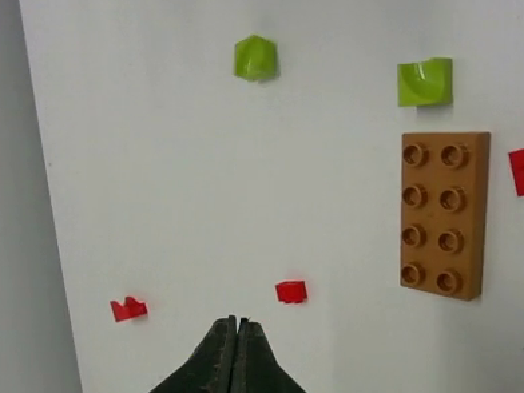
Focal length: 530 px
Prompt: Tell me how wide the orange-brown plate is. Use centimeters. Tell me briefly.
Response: Around 3.2 centimeters across.

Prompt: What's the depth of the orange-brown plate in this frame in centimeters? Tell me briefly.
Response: 19.8 centimeters or so.

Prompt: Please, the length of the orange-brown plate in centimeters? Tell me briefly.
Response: I'd put the orange-brown plate at 6.2 centimeters.

